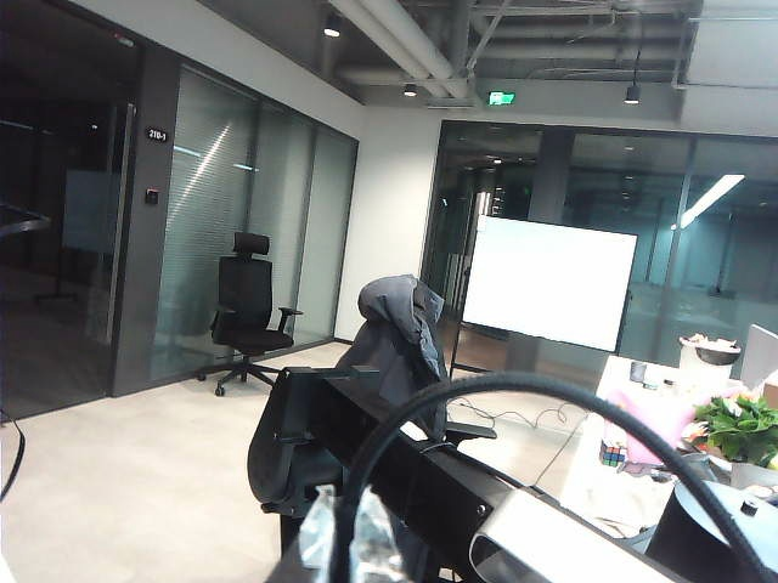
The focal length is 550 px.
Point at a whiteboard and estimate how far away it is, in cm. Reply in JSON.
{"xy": [552, 282], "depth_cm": 293.9}
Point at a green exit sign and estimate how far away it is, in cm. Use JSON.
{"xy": [499, 97], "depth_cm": 454.1}
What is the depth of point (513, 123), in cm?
462.3
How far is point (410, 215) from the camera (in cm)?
482.9
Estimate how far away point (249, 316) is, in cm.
343.4
